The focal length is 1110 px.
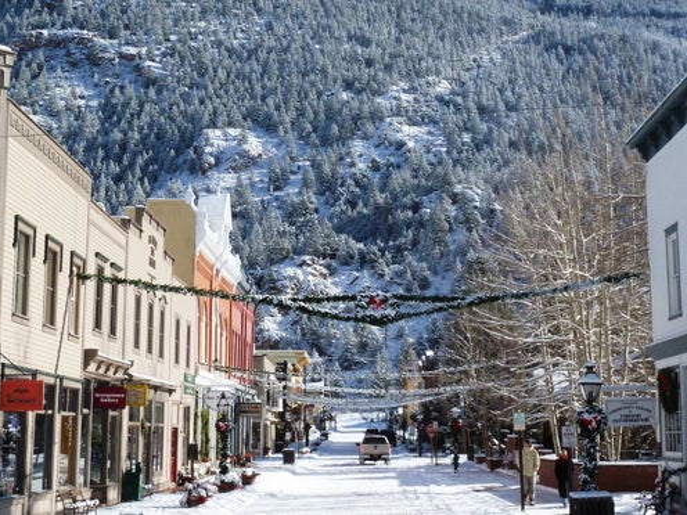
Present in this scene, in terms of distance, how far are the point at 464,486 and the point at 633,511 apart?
1384 centimetres

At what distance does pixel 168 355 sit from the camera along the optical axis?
124 feet

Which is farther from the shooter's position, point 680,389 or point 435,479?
point 435,479

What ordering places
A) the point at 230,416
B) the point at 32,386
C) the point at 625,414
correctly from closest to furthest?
the point at 32,386 → the point at 625,414 → the point at 230,416

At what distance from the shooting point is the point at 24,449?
22547mm

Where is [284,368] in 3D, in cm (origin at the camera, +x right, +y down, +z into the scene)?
(-417, 790, 7881)

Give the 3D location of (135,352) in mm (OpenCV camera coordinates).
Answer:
(-6184, 2815, 32914)

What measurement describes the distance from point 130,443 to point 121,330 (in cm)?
343

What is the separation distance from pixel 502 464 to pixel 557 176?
18.8m

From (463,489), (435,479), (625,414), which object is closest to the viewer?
(625,414)

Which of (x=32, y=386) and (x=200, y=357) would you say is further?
(x=200, y=357)

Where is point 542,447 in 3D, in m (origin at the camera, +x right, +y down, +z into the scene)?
(9.05, 8.68, 50.94)

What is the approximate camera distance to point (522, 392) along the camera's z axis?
4384 cm

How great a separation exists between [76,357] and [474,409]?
41.7 meters

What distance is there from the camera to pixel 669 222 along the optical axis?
25277mm

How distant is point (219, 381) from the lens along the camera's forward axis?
48371mm

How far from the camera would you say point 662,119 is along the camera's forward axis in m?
25.3

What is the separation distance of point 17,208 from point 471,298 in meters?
9.55

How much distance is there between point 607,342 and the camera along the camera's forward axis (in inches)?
1358

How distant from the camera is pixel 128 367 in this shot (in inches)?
1213

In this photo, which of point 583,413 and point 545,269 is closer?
point 583,413

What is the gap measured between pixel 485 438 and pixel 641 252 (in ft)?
93.2

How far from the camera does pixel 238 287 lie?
57.0 metres
